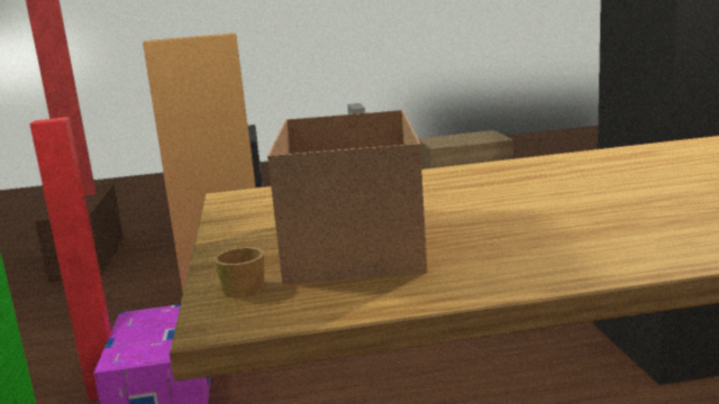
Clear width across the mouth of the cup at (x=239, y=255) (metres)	0.043
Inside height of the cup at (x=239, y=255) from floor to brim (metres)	0.032
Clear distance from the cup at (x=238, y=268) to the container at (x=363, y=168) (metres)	0.015
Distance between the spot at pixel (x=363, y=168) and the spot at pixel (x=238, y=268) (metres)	0.155
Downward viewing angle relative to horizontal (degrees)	16
